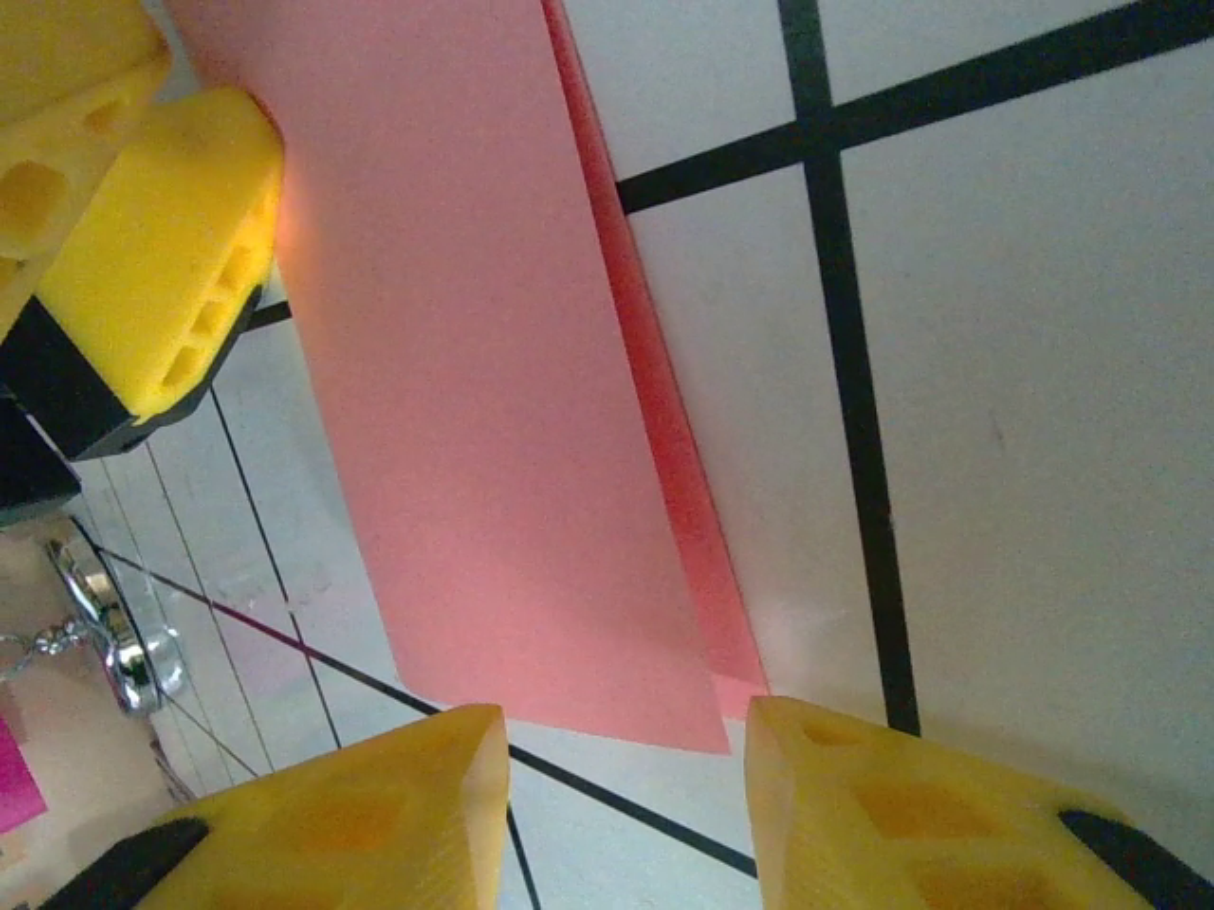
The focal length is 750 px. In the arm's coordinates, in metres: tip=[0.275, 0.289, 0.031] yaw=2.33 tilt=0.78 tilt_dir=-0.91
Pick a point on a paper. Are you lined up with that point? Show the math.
Paper: pixel (475, 378)
Where the gripper would land if lowered straight down: (717, 668)
Offset right in the picture ~ -0.049 m
Offset up in the picture ~ 0.034 m
Picture right, in the arm's axes = (cos(yaw), sin(yaw)) = (cos(2.33), sin(2.33)) = (-0.688, 0.725)
Picture up, in the arm's axes = (-sin(yaw), cos(yaw)) = (-0.725, -0.688)
Move = offset right * picture right + offset up * picture up = -0.049 * (-0.688, 0.725) + 0.034 * (-0.725, -0.688) = (0.009, -0.059) m
Target = tip + move = (0.275, 0.289) + (0.009, -0.059) = (0.284, 0.230) m
Length of the move = sqrt(0.009**2 + (-0.059)**2) = 0.060 m
Lined up (within 0.02 m)? 0.060 >= 0.02, so no
